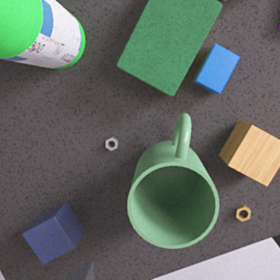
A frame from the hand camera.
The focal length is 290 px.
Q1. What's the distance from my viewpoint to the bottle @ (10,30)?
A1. 0.176 m.

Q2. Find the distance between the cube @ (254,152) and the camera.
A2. 0.274 m.

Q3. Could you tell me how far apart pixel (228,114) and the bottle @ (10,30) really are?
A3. 0.226 m.

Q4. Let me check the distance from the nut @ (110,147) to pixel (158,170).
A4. 0.060 m.

